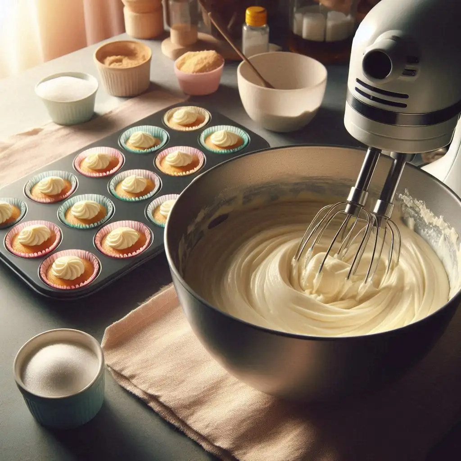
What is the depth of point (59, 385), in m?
0.618
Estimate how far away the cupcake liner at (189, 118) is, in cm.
112.3
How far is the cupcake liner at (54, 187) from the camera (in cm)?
96.8
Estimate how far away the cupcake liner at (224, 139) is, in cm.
107.8
